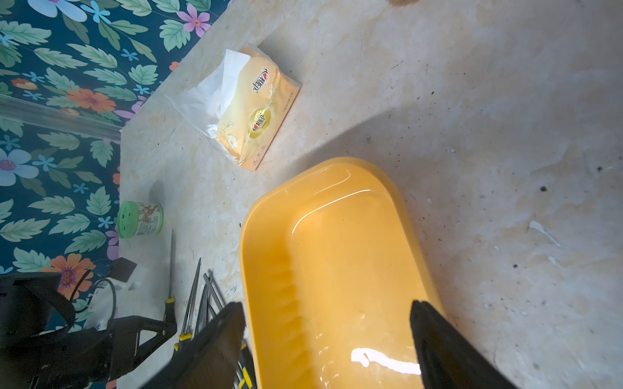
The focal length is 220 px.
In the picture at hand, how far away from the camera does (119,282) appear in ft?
1.049

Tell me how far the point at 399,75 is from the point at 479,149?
98mm

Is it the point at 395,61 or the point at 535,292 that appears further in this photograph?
the point at 395,61

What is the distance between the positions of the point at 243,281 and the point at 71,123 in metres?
0.775

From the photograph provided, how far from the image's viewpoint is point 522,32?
0.547 feet

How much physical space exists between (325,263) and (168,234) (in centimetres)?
36.8

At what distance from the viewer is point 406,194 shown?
0.200 meters

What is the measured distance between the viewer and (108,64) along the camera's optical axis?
0.488m

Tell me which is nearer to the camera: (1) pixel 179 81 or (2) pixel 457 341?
(2) pixel 457 341

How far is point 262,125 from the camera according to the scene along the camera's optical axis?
267 millimetres

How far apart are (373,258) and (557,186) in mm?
140

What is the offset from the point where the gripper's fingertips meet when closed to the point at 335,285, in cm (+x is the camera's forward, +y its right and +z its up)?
(13.0, 1.5, -4.1)

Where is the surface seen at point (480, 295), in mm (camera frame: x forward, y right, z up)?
(165, 121, -75)

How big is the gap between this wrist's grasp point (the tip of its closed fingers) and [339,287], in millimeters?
136

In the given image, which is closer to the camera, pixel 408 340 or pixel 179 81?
pixel 408 340

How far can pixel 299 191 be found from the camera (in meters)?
0.205

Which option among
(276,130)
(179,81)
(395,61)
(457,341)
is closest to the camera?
(457,341)

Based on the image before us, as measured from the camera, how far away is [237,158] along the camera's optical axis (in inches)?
11.16

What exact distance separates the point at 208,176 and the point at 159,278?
0.768 ft

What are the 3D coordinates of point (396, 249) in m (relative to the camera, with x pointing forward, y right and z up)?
(0.196, 0.069, -0.049)

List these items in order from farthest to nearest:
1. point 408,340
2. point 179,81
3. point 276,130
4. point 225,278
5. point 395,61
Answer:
1. point 179,81
2. point 225,278
3. point 276,130
4. point 395,61
5. point 408,340

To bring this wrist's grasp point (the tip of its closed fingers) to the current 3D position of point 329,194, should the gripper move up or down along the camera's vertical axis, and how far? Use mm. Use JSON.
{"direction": "up", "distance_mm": 46}

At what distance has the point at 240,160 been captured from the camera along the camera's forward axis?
0.278 metres

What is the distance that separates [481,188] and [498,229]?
30mm

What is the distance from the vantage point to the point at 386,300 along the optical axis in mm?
197

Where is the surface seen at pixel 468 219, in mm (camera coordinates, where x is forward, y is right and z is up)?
(173, 118, -22)

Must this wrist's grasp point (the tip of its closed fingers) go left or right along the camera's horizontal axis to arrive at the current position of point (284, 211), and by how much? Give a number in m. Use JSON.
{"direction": "left", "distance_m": 0.039}
